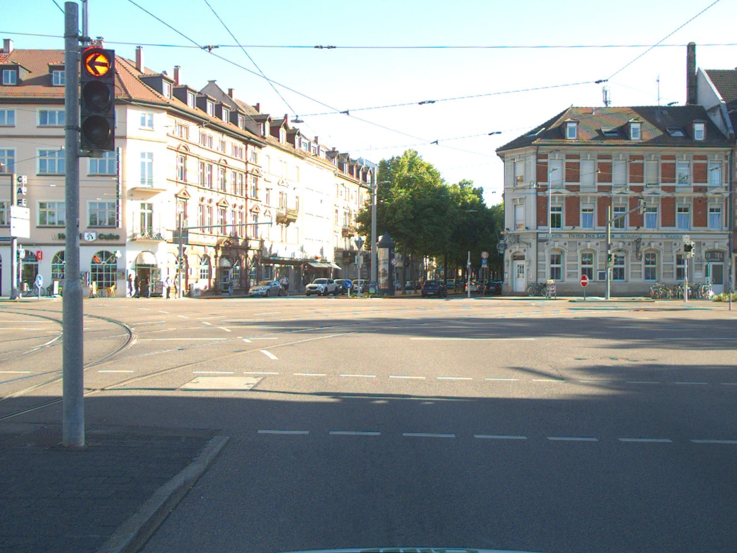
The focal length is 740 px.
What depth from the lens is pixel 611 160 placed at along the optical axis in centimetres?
5761

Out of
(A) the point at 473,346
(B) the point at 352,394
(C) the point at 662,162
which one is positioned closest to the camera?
(B) the point at 352,394

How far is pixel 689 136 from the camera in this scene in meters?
58.4

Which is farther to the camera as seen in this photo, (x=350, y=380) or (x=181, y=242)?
(x=181, y=242)

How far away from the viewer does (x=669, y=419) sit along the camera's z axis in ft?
26.2

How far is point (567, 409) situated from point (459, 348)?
631 cm

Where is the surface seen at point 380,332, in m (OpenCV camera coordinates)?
(0.29, 1.29, 18.27)

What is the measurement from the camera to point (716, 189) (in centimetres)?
5744

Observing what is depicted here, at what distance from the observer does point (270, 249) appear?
78.3 metres

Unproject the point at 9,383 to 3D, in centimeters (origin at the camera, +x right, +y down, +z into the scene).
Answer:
(-466, 132, 974)

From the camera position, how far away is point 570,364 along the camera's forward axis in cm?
1244

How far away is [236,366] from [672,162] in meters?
53.9

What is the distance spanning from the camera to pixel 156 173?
5856cm

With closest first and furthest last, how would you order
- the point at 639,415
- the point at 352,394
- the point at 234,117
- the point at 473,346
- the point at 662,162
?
the point at 639,415
the point at 352,394
the point at 473,346
the point at 662,162
the point at 234,117

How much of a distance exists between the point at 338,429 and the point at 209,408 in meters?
1.62

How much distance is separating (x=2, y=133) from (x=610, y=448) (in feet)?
198

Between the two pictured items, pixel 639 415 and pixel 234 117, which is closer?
pixel 639 415

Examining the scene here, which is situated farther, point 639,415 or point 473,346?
point 473,346

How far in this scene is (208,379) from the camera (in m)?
9.99

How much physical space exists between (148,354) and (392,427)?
7103 mm

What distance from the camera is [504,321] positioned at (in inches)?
882

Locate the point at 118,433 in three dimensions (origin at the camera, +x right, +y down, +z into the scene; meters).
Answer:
(-2.24, 1.34, 6.71)

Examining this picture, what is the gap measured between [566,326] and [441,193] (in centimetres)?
4938
